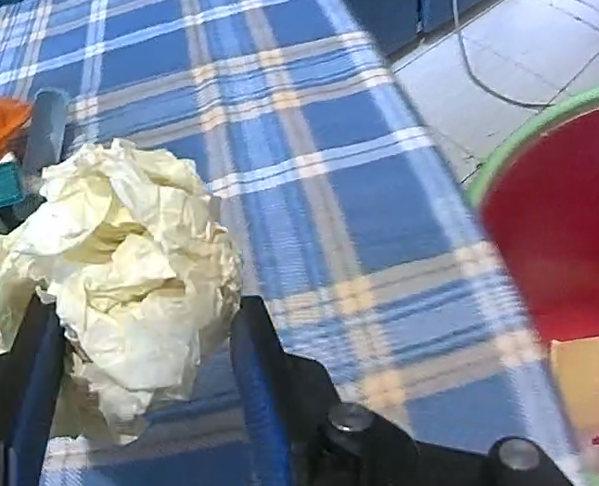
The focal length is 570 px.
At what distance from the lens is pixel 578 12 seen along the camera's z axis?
1221mm

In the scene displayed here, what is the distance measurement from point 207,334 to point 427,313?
0.365 feet

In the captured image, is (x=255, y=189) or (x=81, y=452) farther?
(x=255, y=189)

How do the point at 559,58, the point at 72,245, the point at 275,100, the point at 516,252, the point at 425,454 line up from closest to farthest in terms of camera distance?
the point at 425,454, the point at 72,245, the point at 275,100, the point at 516,252, the point at 559,58

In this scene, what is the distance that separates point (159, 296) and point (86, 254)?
0.055ft

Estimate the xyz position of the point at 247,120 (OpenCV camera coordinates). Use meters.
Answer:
(-0.025, -0.059, 0.269)

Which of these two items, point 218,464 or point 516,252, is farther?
point 516,252

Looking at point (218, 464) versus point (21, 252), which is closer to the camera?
point (21, 252)

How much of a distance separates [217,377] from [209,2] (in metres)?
0.262

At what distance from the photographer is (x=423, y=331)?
0.191 m

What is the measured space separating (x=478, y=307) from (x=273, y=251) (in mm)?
81

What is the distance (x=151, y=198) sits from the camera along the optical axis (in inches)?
4.10

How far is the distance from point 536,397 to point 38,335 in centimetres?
15.1

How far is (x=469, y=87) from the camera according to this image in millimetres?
1120

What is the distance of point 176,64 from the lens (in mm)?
308

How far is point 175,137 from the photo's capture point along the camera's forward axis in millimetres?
269

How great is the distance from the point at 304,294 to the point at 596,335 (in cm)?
35.1

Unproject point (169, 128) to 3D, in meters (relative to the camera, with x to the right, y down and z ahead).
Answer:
(-0.064, -0.057, 0.274)

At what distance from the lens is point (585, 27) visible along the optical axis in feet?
3.950

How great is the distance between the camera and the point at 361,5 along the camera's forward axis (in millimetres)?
1004

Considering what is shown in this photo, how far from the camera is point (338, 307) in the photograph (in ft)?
0.661

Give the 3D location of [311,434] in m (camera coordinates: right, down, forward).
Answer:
(0.003, 0.027, 0.079)

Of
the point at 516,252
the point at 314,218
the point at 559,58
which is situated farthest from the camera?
the point at 559,58
